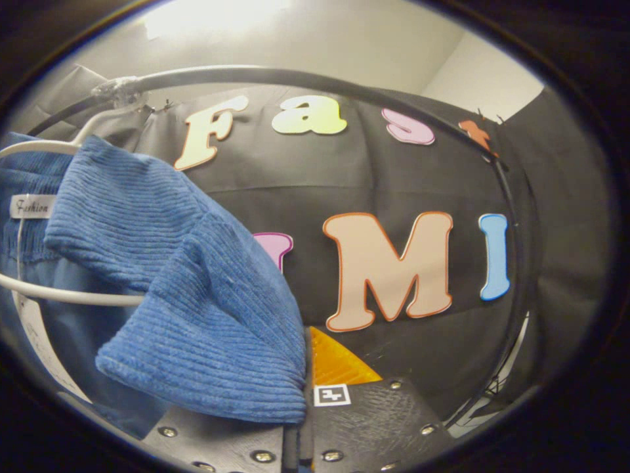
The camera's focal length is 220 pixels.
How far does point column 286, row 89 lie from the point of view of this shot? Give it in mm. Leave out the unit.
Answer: 635
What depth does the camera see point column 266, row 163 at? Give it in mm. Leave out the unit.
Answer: 518
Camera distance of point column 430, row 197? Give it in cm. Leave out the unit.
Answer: 50.8
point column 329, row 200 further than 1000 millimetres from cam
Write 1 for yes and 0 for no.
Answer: 0
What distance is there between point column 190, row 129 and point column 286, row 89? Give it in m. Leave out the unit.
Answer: 0.411
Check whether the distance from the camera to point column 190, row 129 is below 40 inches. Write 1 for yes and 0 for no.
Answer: 1
